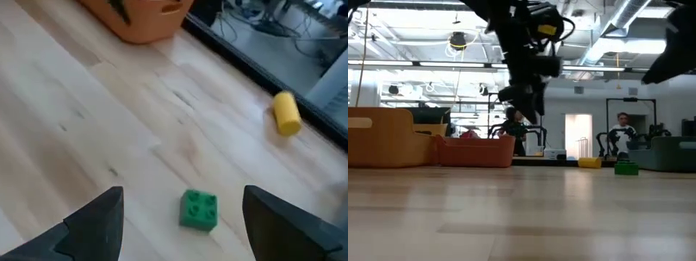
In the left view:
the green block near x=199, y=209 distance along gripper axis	12.9 cm
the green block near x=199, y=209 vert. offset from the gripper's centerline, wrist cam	down 8.7 cm
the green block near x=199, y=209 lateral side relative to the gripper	right
